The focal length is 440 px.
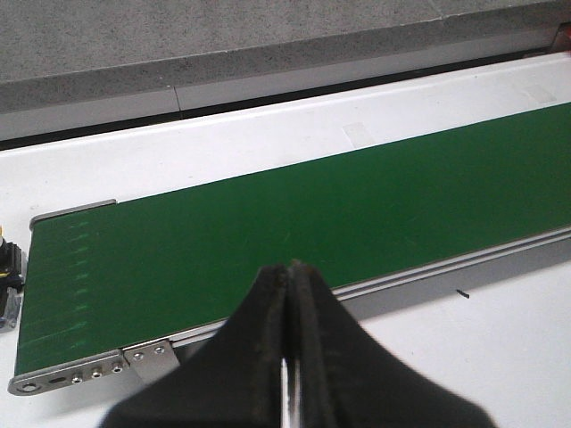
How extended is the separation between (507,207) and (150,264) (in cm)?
32.2

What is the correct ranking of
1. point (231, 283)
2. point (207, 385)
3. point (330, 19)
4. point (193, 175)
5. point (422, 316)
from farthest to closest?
point (330, 19) > point (193, 175) > point (422, 316) > point (231, 283) > point (207, 385)

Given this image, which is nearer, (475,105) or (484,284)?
(484,284)

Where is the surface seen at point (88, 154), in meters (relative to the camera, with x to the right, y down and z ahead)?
(-0.253, -0.051, 0.565)

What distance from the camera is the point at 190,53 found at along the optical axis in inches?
21.49

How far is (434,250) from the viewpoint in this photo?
1.222 ft

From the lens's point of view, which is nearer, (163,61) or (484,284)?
(484,284)

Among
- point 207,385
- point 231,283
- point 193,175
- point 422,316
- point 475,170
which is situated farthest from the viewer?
point 193,175

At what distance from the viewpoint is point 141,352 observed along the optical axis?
1.075ft

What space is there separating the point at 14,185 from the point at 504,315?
555 millimetres

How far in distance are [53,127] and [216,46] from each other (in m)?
0.240

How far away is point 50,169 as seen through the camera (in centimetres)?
54.7

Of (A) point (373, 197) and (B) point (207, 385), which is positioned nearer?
(B) point (207, 385)

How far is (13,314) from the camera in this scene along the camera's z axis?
0.410 m

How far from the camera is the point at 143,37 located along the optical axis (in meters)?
0.572

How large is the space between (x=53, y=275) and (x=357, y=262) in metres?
0.254

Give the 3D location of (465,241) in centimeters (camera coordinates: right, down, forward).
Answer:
(15.4, 4.0, 37.8)

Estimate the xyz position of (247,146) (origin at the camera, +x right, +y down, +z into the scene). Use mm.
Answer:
(-51, -62, 572)

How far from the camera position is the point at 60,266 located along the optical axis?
373 millimetres

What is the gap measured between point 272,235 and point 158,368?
0.463 feet

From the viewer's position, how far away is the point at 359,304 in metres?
0.418

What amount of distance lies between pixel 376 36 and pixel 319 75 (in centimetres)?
9.2

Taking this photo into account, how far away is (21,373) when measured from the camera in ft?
1.021
